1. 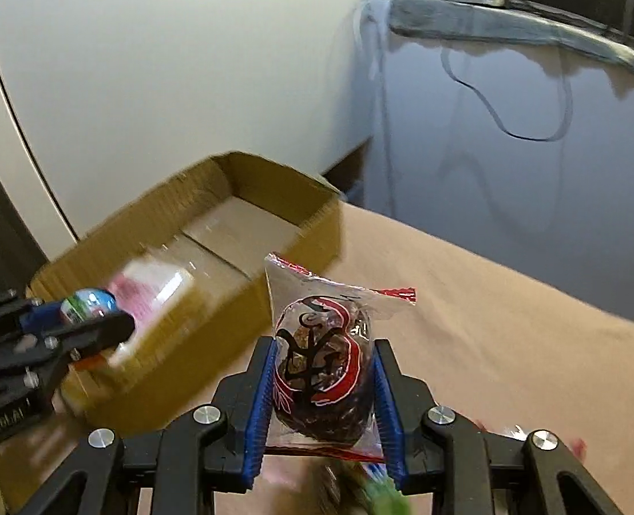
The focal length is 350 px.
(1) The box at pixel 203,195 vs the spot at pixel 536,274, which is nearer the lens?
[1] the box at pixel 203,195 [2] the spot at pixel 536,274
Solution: 1
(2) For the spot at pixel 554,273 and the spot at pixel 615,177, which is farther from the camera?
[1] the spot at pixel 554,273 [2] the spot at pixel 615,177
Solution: 1
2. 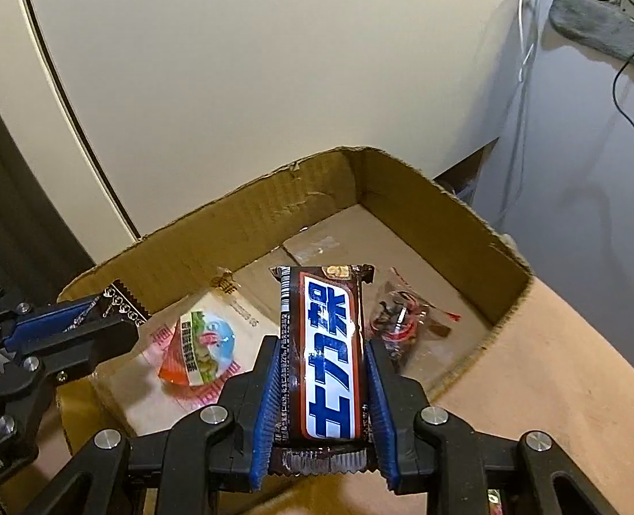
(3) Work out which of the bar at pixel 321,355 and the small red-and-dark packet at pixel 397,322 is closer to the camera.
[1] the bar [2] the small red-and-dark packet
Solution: 1
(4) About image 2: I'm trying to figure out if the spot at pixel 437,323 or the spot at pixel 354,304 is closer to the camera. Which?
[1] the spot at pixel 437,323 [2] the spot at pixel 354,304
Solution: 2
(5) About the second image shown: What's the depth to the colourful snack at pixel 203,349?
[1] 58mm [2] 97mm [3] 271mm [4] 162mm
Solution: 4
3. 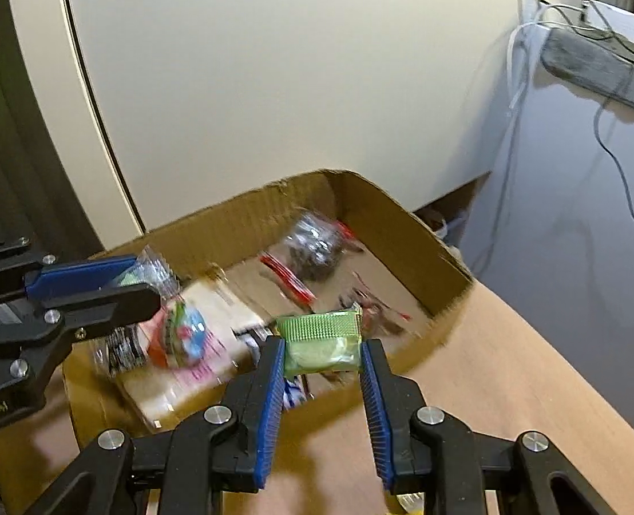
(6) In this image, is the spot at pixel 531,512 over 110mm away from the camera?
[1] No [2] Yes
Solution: 1
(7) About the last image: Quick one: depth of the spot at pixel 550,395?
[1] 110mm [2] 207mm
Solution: 2
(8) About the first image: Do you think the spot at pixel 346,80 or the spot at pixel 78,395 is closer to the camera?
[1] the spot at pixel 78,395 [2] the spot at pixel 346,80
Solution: 1
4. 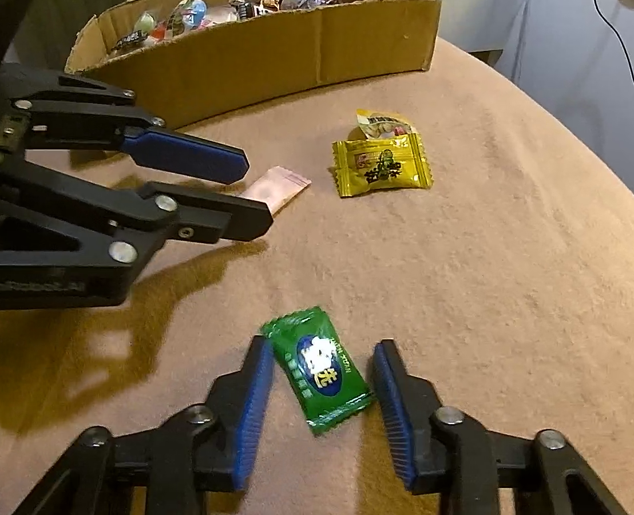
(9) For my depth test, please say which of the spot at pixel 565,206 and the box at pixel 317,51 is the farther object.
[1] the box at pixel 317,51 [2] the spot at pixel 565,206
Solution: 1
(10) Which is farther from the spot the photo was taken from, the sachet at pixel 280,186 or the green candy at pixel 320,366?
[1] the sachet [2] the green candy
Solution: 1
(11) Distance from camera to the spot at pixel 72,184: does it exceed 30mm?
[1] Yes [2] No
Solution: 1
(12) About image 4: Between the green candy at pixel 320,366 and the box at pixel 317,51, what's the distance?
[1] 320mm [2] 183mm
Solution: 2
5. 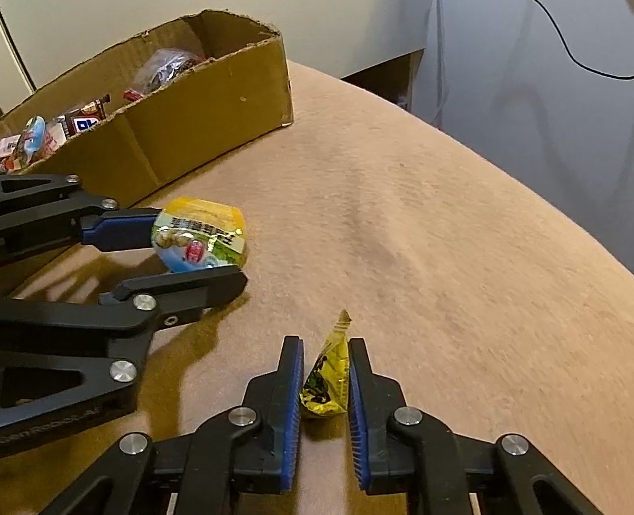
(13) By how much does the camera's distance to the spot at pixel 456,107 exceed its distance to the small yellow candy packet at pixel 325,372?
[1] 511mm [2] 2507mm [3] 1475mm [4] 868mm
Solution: 1
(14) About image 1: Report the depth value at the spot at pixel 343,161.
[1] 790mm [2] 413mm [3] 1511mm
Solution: 1
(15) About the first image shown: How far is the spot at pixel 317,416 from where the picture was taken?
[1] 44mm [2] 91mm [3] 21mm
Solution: 2
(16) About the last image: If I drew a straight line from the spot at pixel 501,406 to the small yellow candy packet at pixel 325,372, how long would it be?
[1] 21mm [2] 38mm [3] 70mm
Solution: 3
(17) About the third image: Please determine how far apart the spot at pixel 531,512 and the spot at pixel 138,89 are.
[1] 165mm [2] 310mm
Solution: 2
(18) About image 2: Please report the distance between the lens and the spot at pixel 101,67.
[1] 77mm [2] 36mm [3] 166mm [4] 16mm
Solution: 3
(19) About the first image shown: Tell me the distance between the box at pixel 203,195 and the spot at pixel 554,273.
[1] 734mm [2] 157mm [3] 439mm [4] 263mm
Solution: 1
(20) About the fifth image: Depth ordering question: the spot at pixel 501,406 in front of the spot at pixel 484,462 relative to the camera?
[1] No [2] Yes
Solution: 1
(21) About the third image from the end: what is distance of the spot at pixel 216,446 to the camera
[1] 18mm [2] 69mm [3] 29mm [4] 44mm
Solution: 2
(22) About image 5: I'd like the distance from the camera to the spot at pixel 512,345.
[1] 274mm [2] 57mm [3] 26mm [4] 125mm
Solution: 4
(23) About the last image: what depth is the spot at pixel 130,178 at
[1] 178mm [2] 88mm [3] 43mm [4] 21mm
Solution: 1
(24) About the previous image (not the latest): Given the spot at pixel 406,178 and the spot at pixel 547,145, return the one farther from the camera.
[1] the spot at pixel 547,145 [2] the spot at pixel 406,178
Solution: 1
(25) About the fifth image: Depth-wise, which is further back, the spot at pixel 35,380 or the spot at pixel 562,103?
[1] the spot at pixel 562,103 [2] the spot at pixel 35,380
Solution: 1
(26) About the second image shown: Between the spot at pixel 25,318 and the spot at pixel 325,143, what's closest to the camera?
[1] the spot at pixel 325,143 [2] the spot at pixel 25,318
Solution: 2
